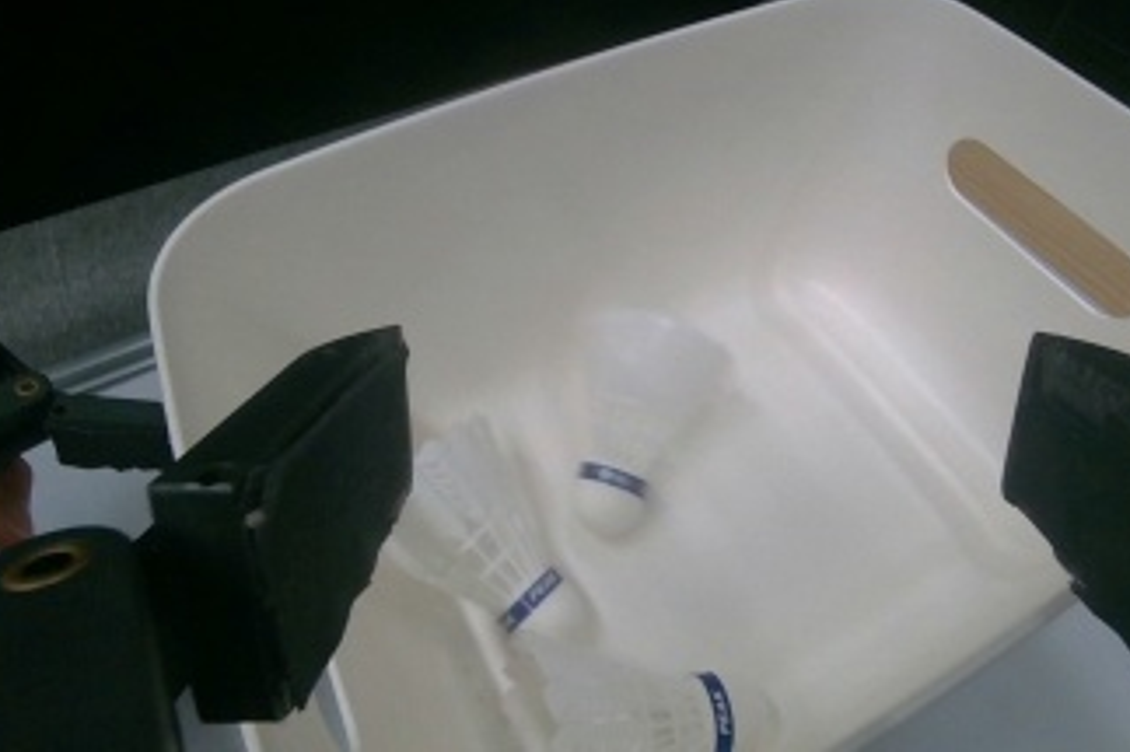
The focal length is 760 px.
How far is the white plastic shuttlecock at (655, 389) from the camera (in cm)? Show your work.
Physical size ≈ 8.4 cm
Opposite edges: (646, 505), (661, 317)
Size in pixels = √((661 − 646)² + (505 − 317)²) = 189 px
Depth = focal length × physical size ÷ size in pixels = 760 × 8.4 ÷ 189 = 33.8 cm
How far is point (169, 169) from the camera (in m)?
1.20
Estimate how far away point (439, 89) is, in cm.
131.9
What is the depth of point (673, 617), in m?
0.28
